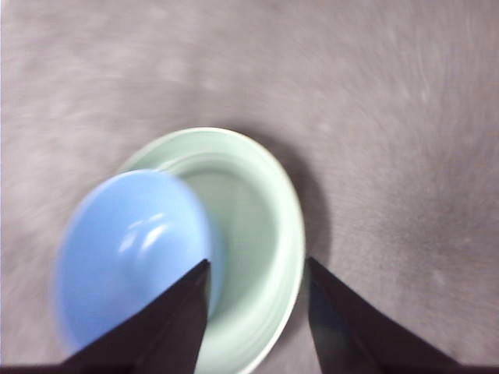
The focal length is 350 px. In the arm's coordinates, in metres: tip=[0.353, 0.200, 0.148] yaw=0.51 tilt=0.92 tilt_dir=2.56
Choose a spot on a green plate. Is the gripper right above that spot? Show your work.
Green plate: at (243, 186)
Going straight down, the gripper lands at: (355, 302)
Error right in the picture ≈ -0.075 m
Error up in the picture ≈ 0.089 m
Picture right, in the arm's axes = (cos(yaw), sin(yaw)) = (cos(0.51), sin(0.51)) = (0.873, 0.488)
Picture up, in the arm's axes = (-sin(yaw), cos(yaw)) = (-0.488, 0.873)
Move = error right * picture right + error up * picture up = -0.075 * (0.873, 0.488) + 0.089 * (-0.488, 0.873) = (-0.109, 0.041) m
Target = tip + move = (0.353, 0.200) + (-0.109, 0.041) = (0.244, 0.241) m
Length of the move = sqrt((-0.109)^2 + 0.041^2) = 0.116 m
Lined up (within 0.02 m)? 0.116 >= 0.02, so no
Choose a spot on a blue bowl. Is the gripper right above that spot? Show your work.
Blue bowl: at (141, 230)
Going straight down, the gripper lands at: (355, 302)
Error right in the picture ≈ -0.166 m
Error up in the picture ≈ 0.062 m
Picture right, in the arm's axes = (cos(yaw), sin(yaw)) = (cos(0.51), sin(0.51)) = (0.873, 0.488)
Picture up, in the arm's axes = (-sin(yaw), cos(yaw)) = (-0.488, 0.873)
Move = error right * picture right + error up * picture up = -0.166 * (0.873, 0.488) + 0.062 * (-0.488, 0.873) = (-0.175, -0.027) m
Target = tip + move = (0.353, 0.200) + (-0.175, -0.027) = (0.178, 0.173) m
Length of the move = sqrt((-0.175)^2 + (-0.027)^2) = 0.177 m
Lined up (within 0.02 m)? 0.177 >= 0.02, so no
